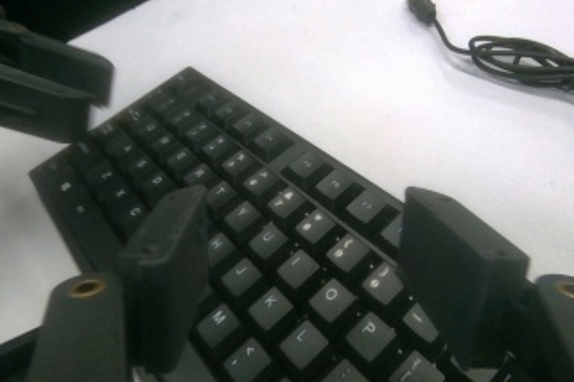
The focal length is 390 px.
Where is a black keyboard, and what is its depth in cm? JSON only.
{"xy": [314, 332], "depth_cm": 14.1}
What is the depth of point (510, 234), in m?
0.173
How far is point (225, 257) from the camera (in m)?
0.169
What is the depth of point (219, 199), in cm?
18.9
